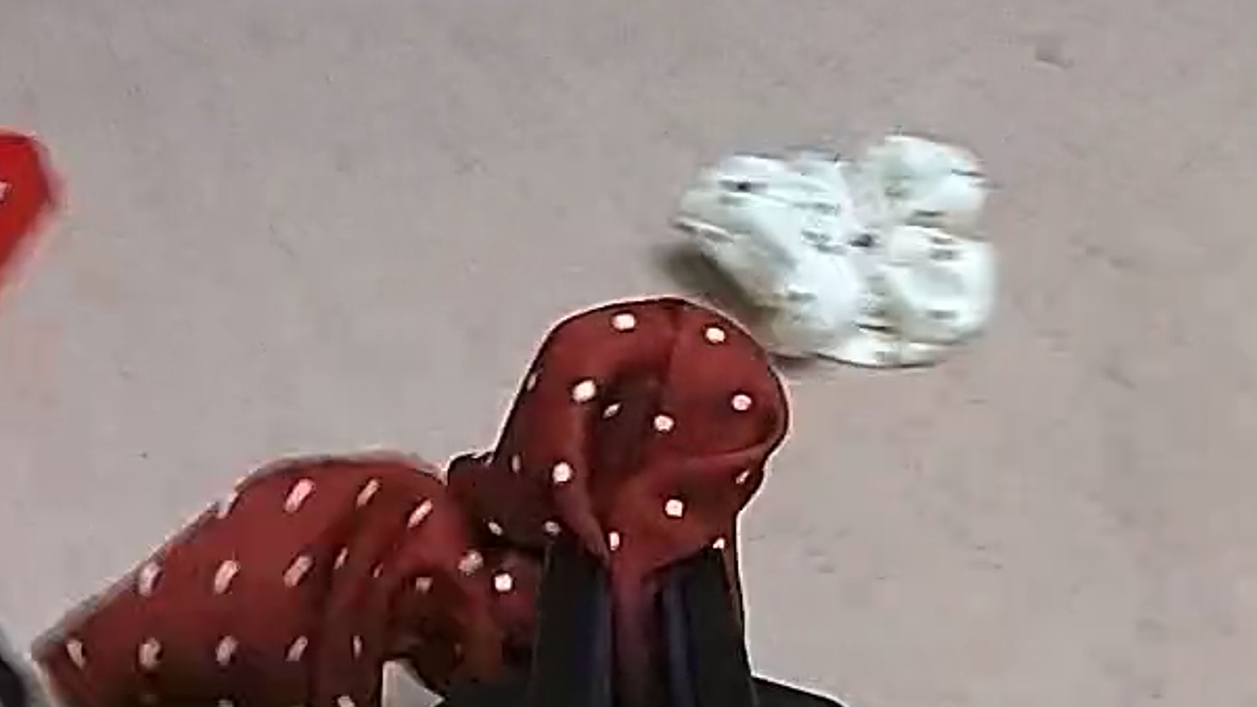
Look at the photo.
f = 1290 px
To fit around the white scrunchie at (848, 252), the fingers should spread 7.4 cm.
